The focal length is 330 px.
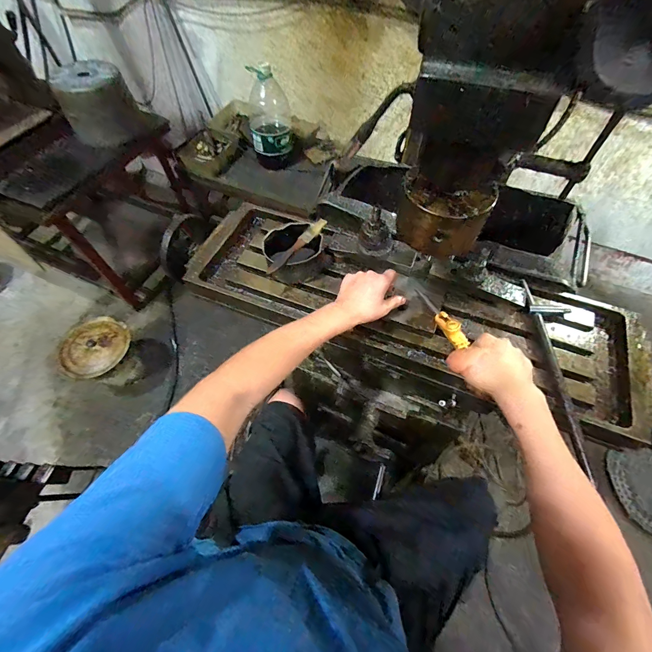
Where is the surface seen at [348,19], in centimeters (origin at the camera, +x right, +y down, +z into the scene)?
(9.2, -122.9, 130.5)

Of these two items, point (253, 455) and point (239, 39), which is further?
point (239, 39)

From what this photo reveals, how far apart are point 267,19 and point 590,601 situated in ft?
6.638

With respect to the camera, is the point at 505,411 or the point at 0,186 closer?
the point at 505,411

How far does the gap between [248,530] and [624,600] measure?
0.451 metres

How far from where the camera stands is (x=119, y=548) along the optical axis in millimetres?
198

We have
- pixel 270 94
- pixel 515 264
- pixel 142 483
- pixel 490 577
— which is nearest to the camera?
pixel 142 483

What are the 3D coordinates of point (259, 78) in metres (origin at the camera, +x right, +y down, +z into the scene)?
(-0.253, -0.950, 1.247)

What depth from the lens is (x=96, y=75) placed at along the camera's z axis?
1097 mm

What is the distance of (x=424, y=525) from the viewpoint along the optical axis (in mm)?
553

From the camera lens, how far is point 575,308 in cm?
58.8

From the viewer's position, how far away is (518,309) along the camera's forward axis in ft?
1.843

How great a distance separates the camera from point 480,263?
1.743 ft

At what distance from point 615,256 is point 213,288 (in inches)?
74.53

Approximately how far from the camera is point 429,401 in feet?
2.110

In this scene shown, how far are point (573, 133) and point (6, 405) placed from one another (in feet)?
8.240

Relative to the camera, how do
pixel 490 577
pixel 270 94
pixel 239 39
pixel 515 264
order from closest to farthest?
1. pixel 515 264
2. pixel 490 577
3. pixel 270 94
4. pixel 239 39

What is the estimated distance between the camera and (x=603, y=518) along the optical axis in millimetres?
294

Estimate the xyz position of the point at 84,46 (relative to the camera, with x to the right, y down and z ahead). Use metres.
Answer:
(-1.143, -1.325, 1.543)

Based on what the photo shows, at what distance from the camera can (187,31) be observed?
1.616 meters

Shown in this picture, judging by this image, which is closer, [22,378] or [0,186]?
[0,186]

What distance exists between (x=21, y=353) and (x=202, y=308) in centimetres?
90.4

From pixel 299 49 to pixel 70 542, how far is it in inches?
74.86
